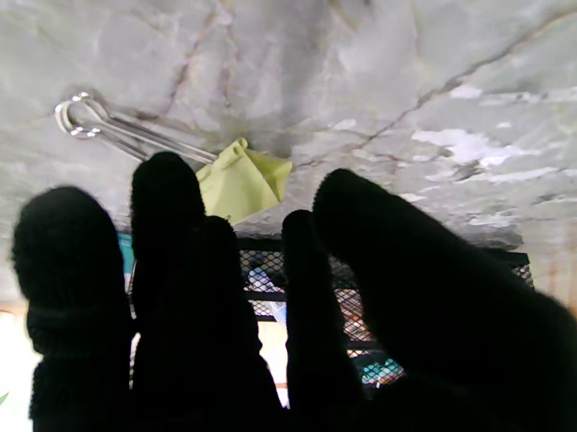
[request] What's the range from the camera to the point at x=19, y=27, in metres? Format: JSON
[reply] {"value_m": 0.075}
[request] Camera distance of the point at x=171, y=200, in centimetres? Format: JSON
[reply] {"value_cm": 8.2}
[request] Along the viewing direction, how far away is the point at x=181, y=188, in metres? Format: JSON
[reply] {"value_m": 0.083}
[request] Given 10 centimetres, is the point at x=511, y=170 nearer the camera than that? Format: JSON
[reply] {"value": false}
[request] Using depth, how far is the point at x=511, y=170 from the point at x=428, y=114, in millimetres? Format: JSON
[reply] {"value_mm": 59}
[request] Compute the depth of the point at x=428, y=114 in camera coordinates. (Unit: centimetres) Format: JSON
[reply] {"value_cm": 11.2}
